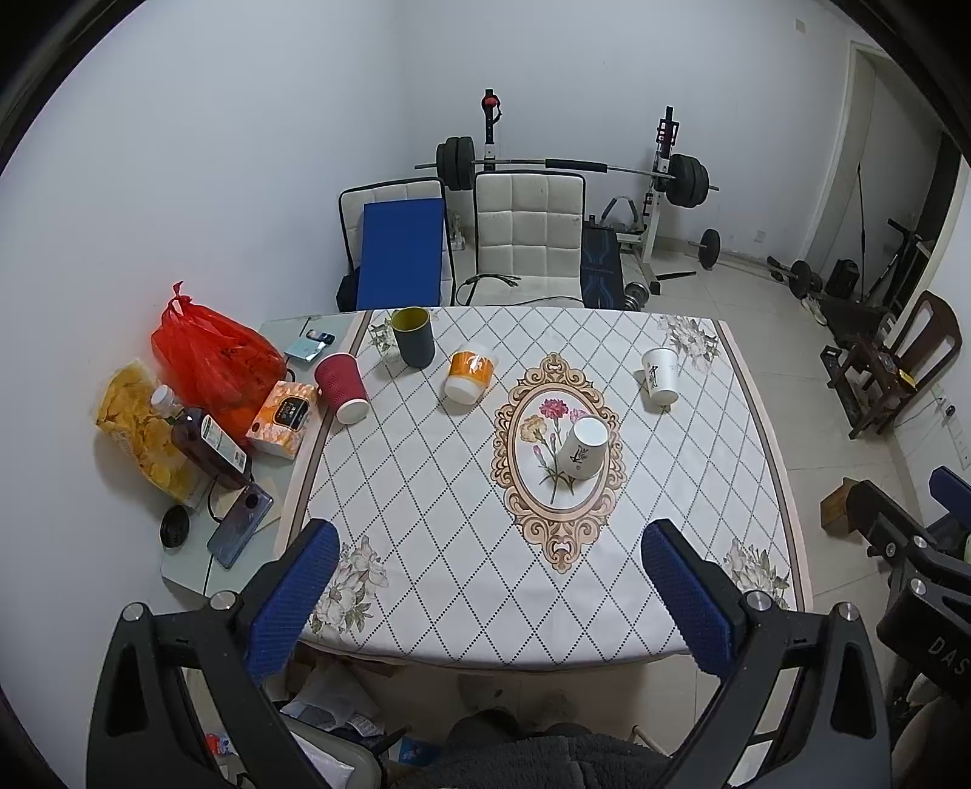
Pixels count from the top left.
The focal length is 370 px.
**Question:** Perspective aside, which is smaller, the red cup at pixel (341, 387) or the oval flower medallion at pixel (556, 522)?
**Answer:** The red cup

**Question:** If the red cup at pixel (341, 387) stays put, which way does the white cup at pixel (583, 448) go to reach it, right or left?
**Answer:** Left

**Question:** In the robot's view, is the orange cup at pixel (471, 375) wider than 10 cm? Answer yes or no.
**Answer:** No

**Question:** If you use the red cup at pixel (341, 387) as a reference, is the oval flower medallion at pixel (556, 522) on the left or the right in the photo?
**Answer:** Right

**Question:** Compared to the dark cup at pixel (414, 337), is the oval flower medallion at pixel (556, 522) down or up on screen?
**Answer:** Down

